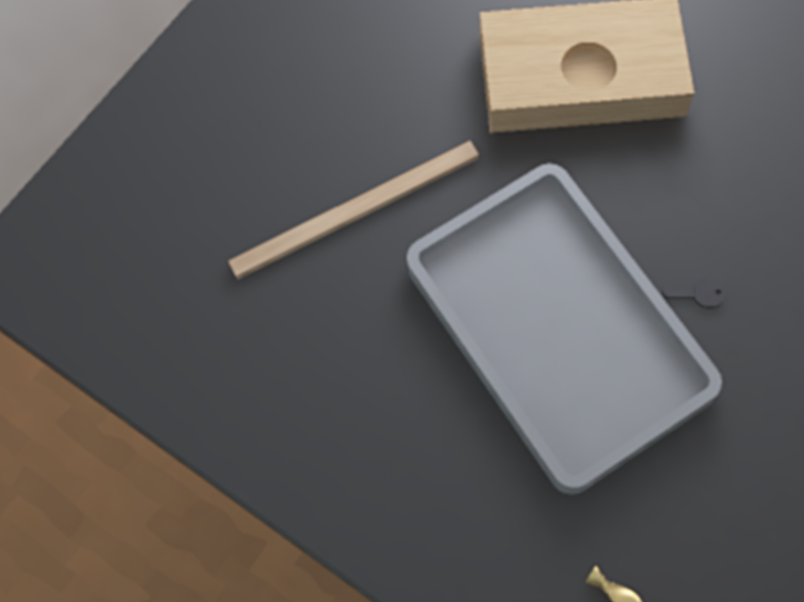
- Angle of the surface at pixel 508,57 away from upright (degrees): 90 degrees
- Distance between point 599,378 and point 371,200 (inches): 8 inches
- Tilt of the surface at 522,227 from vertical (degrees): 90 degrees
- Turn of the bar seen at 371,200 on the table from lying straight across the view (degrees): 28 degrees
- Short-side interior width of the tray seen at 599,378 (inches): 4 inches
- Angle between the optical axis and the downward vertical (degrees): 20 degrees
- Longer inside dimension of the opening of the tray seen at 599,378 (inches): 7 inches
